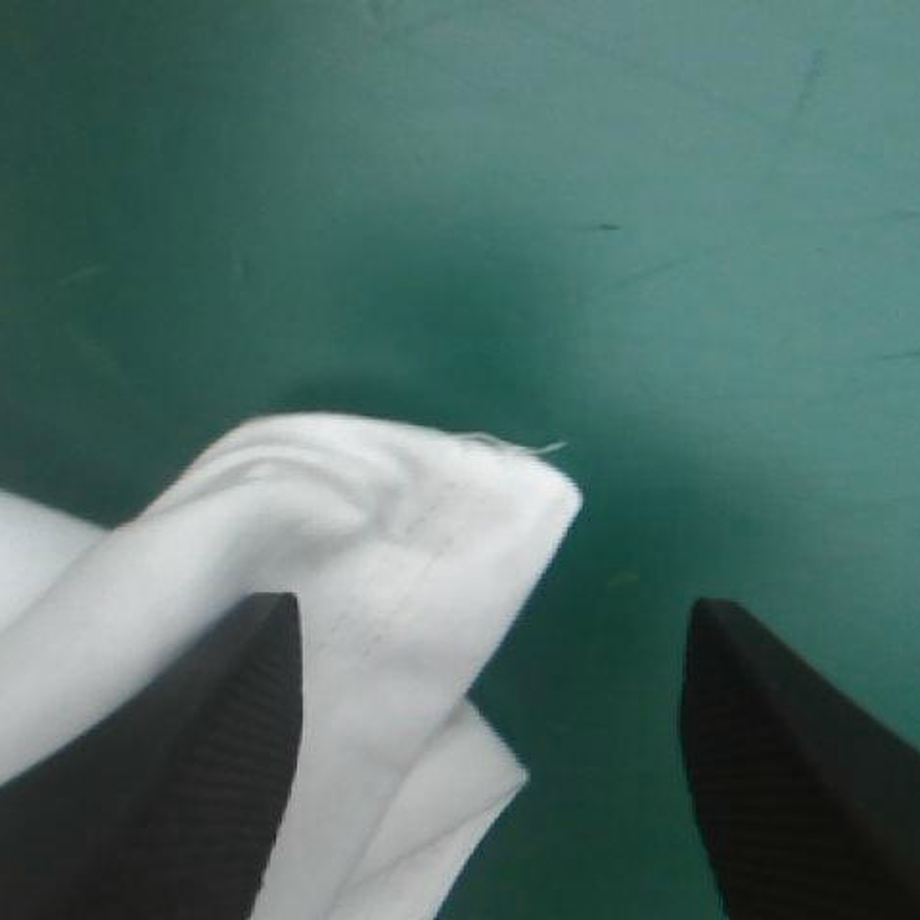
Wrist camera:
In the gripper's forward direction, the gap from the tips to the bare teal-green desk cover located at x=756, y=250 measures 4 cm.
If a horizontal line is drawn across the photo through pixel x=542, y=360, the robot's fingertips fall below it.
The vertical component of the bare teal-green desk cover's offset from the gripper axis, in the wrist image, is 5 cm up.
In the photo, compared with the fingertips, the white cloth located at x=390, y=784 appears lower.
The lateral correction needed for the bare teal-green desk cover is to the right.
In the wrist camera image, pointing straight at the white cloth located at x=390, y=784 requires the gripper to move down.
